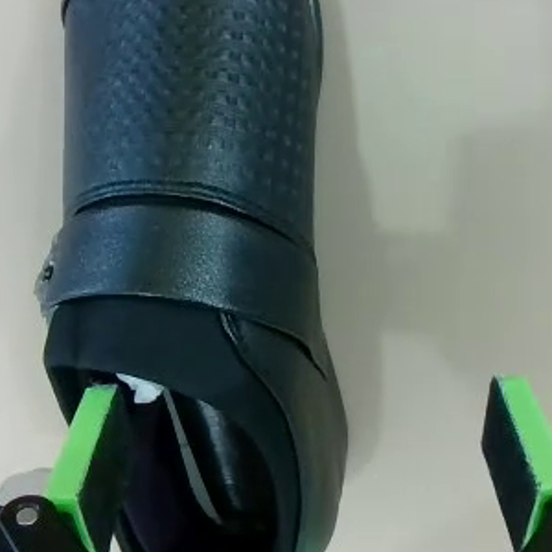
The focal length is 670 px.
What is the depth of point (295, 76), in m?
0.176
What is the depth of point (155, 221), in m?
0.154
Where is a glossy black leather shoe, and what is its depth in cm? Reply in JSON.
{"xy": [181, 275], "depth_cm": 14.9}
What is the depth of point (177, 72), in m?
0.165
